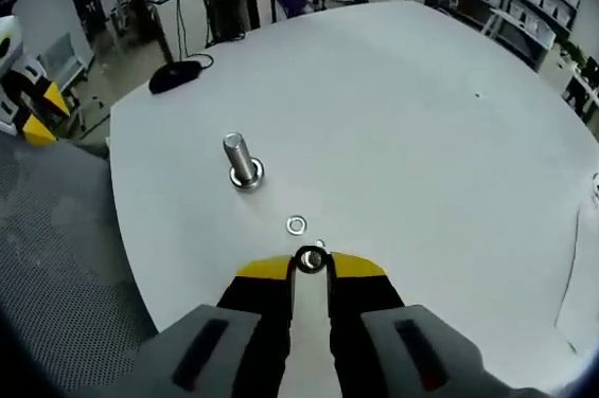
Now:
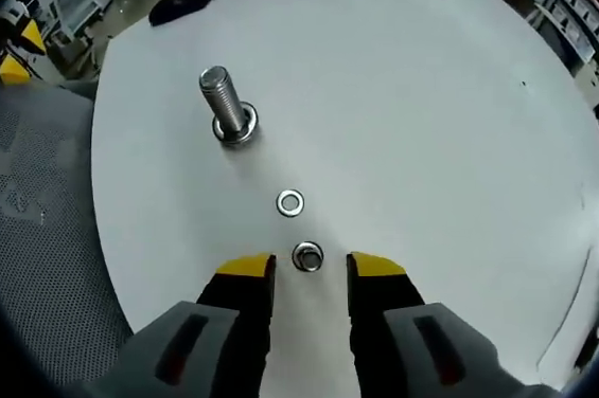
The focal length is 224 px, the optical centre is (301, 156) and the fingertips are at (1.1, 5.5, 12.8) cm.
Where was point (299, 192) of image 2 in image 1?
[302, 217]
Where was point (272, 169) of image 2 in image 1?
[279, 204]
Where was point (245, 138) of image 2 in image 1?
[255, 183]
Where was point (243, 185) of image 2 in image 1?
[256, 219]
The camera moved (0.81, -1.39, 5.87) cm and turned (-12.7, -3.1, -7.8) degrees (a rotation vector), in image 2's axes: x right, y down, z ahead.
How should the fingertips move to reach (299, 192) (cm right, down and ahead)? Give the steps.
Match in image 1: (302, 217)
Lens distortion: too large to triangulate
Depth ≈ 15.7 cm
Right of the camera = (x - centre x) × depth / focal length = (299 - 301) × 15.7 / 224 = -0.1 cm
Down from the camera = (y - centre y) × depth / focal length = (192 - 156) × 15.7 / 224 = 2.5 cm
From the fingertips = (right, down, depth) - fingertips = (-0.1, 2.5, 15.7) - (1.1, 5.5, 12.8) = (-1.2, -3.0, 2.9) cm
Between the fingers? no
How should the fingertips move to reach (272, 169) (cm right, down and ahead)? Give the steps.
Match in image 1: (279, 204)
Lens distortion: small
Without the rotation = (279, 204) rotated by (12.7, 3.1, 7.8) degrees = (289, 151)
Parallax in y = 151 - 169 = -18 px
Pixels from centre = 151 - 156 = -5 px
Depth = (focal length × move down - pixels from centre × move ahead) / parallax = (224 × (-1.39) - (-5) × 5.87) / (-18) = (-311.36 - (-29.35)) / (-18) = -282.01 / (-18) = 15.7 cm
Right of the camera = (x - centre x) × depth / focal length = (272 - 301) × 15.7 / 224 = -2.0 cm
Down from the camera = (y - centre y) × depth / focal length = (169 - 156) × 15.7 / 224 = 0.9 cm
From the fingertips = (right, down, depth) - fingertips = (-2.0, 0.9, 15.7) - (1.1, 5.5, 12.8) = (-3.1, -4.6, 2.9) cm
Between the fingers? no
